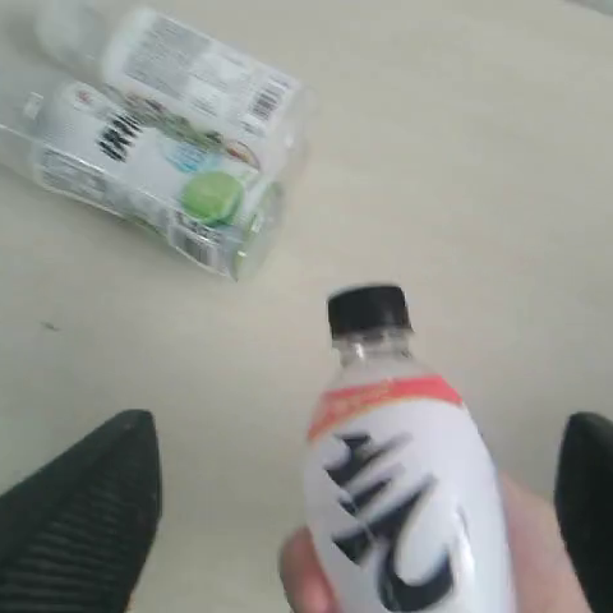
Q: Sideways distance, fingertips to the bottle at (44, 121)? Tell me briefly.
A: 19.8 cm left, more or less.
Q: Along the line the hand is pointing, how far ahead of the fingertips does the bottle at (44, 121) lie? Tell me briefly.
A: Around 32.0 cm forward.
